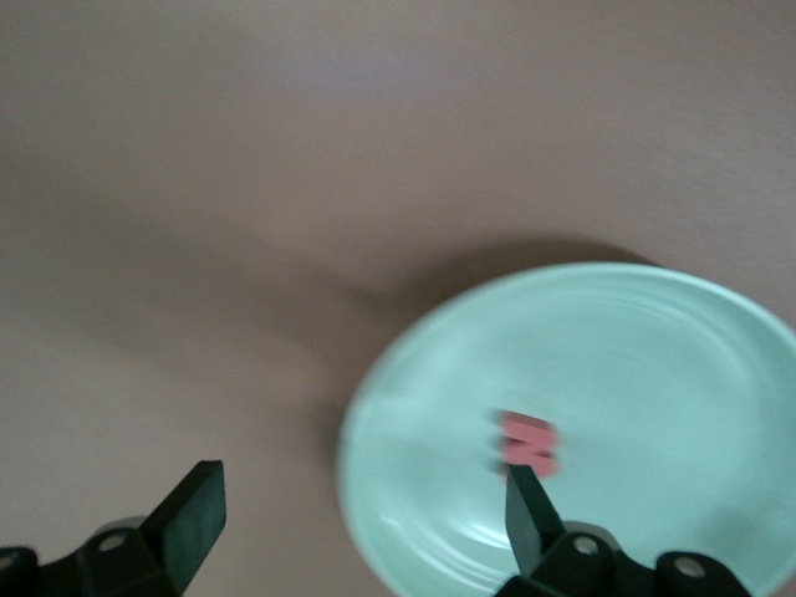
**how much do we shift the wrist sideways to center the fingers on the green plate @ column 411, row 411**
right: 1.6 cm

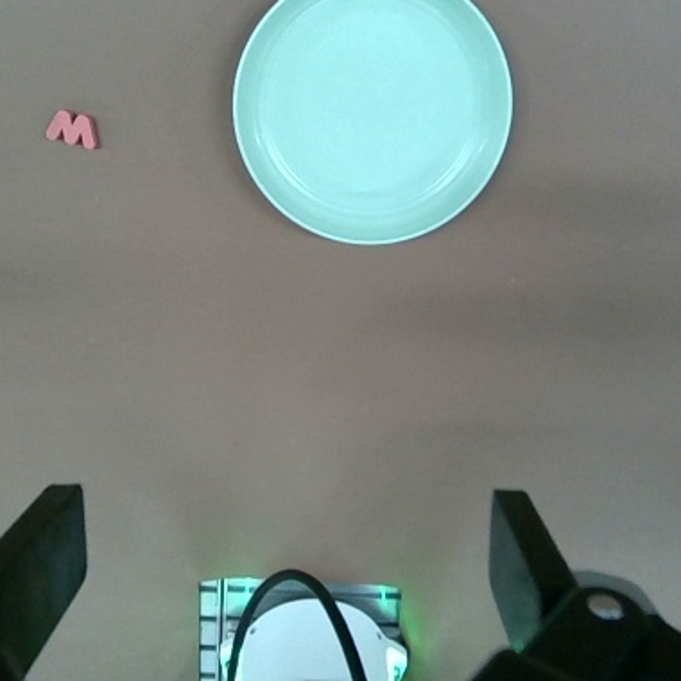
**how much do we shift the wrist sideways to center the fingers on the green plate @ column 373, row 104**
right: 3.9 cm

